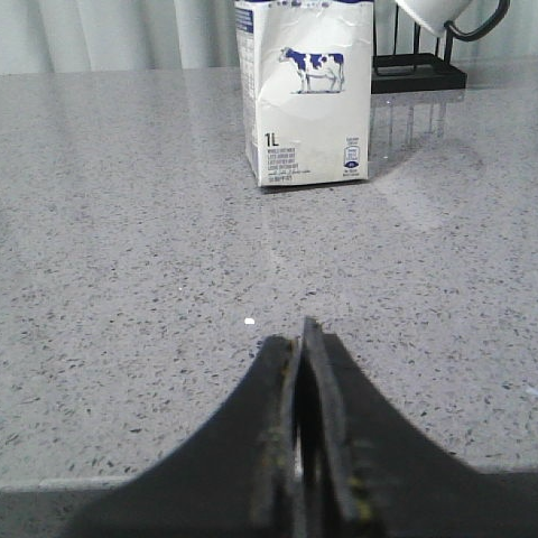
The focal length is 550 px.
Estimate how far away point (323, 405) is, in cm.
8.8
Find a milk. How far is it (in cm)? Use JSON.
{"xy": [304, 94], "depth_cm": 33.1}
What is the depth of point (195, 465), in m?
0.068
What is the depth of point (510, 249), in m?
0.284
